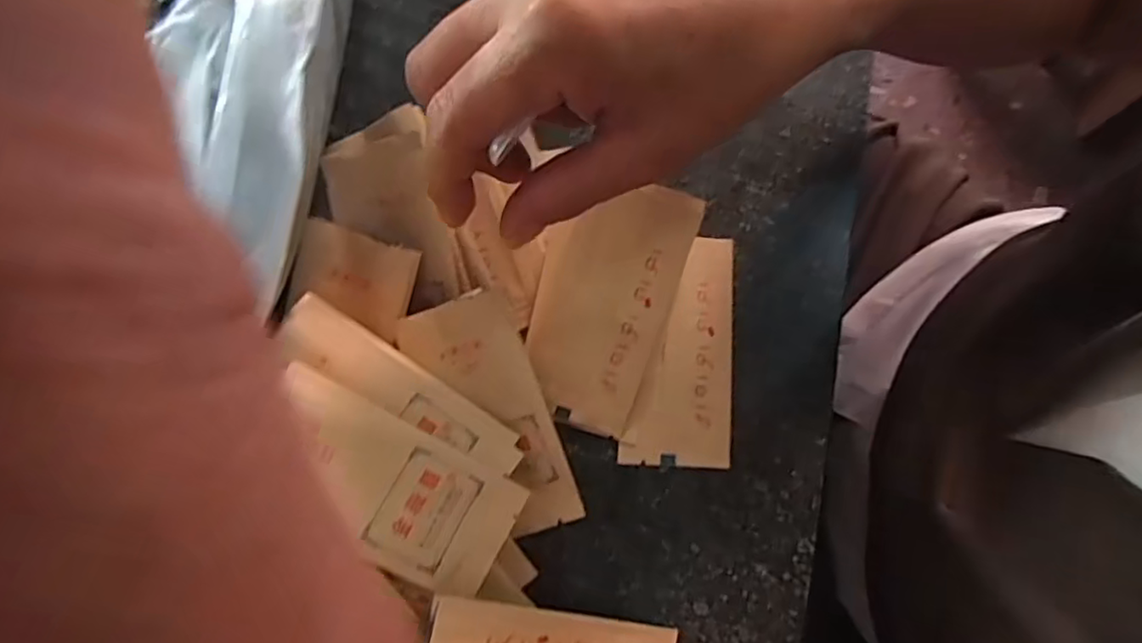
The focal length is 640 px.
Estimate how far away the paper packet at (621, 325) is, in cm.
28.7
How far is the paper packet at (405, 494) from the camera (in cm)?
25.3
